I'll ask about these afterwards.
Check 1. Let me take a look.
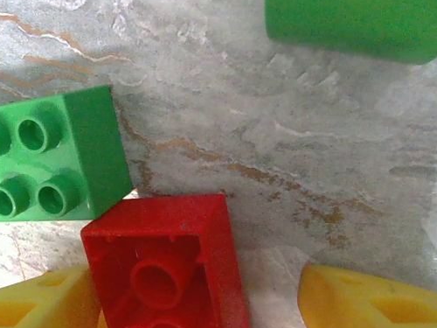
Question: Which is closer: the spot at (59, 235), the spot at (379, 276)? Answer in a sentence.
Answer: Of the spot at (59, 235) and the spot at (379, 276), the one in front from the camera's view is the spot at (379, 276).

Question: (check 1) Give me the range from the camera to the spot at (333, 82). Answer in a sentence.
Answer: The depth of the spot at (333, 82) is 77 mm.

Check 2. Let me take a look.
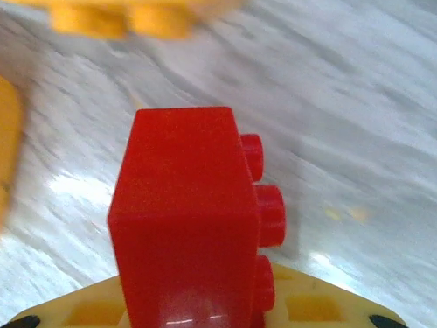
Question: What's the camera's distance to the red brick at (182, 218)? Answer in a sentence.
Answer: From the lens, the red brick at (182, 218) is about 47 mm away.

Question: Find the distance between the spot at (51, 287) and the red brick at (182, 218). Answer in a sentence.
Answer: distance from the spot at (51, 287) to the red brick at (182, 218) is roughly 88 mm

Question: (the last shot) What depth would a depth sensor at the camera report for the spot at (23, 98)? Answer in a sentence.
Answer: From the lens, the spot at (23, 98) is about 94 mm away.

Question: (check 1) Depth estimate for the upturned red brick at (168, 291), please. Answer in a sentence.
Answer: The estimated depth of the upturned red brick at (168, 291) from the camera is 85 mm.

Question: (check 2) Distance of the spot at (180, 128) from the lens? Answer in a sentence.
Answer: The camera is separated from the spot at (180, 128) by 67 mm.

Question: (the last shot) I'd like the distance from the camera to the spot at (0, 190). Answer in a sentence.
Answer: The spot at (0, 190) sits 94 mm from the camera.

